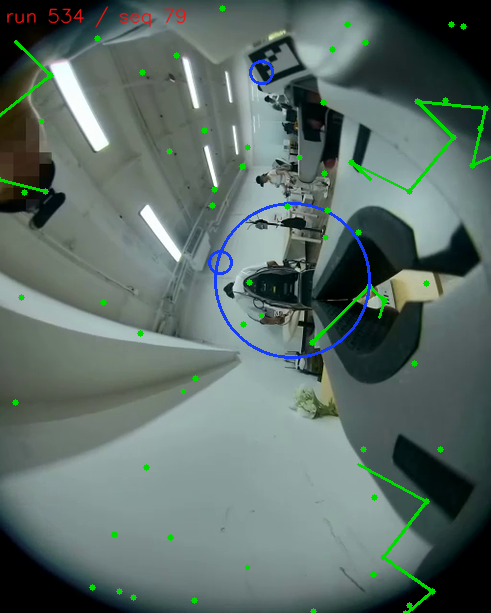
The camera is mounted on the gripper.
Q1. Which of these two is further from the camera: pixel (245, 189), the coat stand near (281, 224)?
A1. Pixel (245, 189)

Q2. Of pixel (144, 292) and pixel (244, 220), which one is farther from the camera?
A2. Pixel (244, 220)

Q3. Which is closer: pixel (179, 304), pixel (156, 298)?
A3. Pixel (156, 298)

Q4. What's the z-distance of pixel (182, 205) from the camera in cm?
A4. Approximately 305 cm

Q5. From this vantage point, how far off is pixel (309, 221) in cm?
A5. Approximately 354 cm

